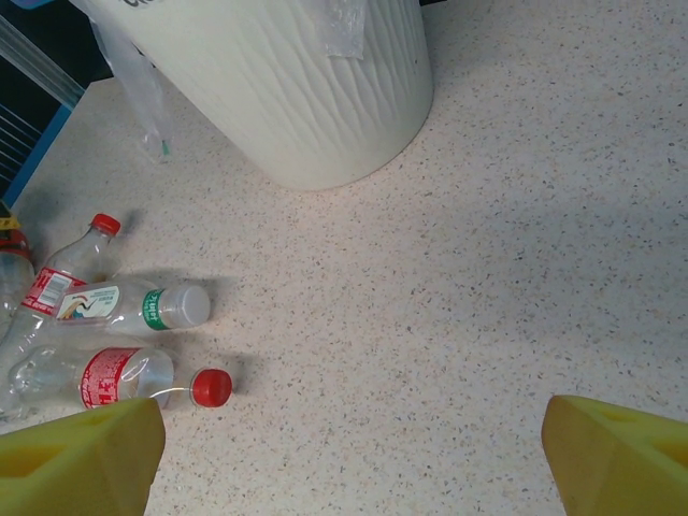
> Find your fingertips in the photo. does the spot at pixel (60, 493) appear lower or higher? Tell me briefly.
The spot at pixel (60, 493) is lower in the photo.
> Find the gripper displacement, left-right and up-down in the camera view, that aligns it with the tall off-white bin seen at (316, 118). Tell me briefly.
26 mm left and 26 mm up, then it's aligned.
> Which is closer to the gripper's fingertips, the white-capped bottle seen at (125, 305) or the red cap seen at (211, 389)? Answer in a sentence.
The red cap is nearest.
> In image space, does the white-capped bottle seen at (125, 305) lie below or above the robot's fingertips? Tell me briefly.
In the picture, the white-capped bottle seen at (125, 305) is above the robot's fingertips.
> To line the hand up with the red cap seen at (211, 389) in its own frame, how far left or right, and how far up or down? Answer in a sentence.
The alignment correction needed for the red cap seen at (211, 389) in the tool frame is 108 mm left and 164 mm down.
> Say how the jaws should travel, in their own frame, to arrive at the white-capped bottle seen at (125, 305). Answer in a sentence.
The fingertips will meet the white-capped bottle seen at (125, 305) after a gripper-frame move of 210 mm left, 139 mm down and 266 mm forward.
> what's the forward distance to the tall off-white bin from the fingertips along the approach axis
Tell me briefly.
291 mm along the approach axis.
